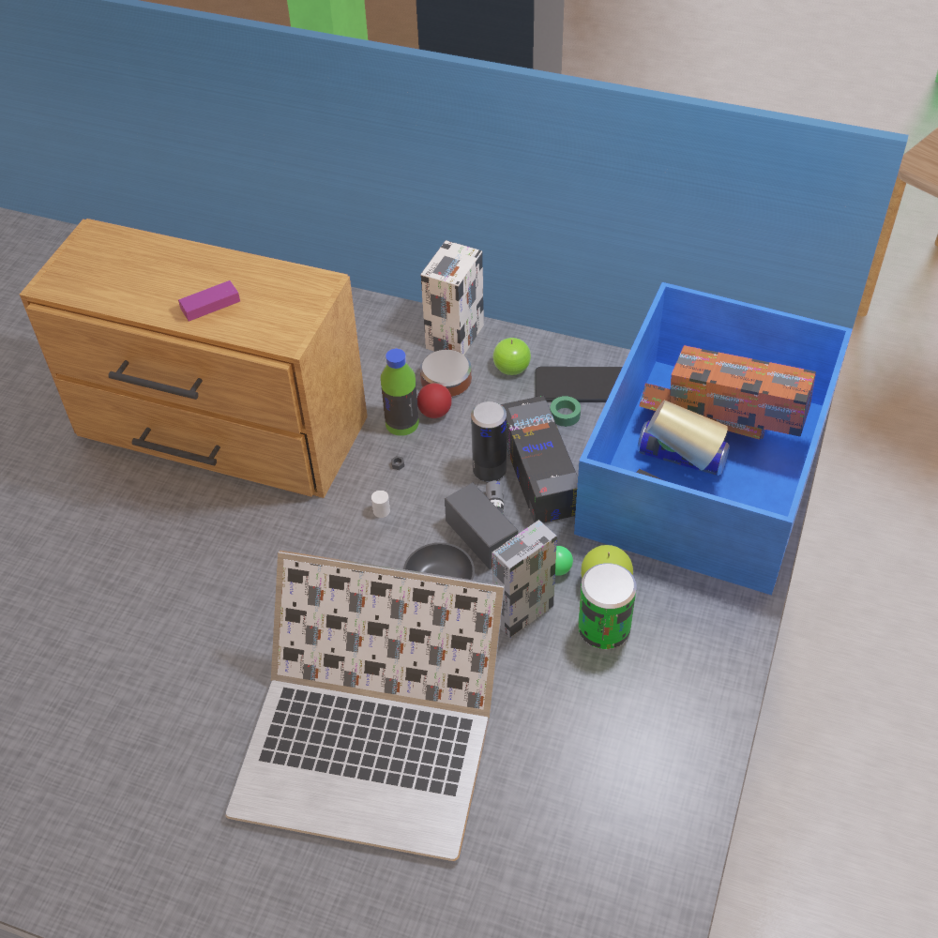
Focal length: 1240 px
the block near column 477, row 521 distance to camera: 1.81m
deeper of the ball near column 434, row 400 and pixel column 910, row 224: pixel column 910, row 224
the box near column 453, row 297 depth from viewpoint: 2.00m
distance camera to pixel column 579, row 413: 1.99m
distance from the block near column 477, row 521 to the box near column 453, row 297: 0.41m
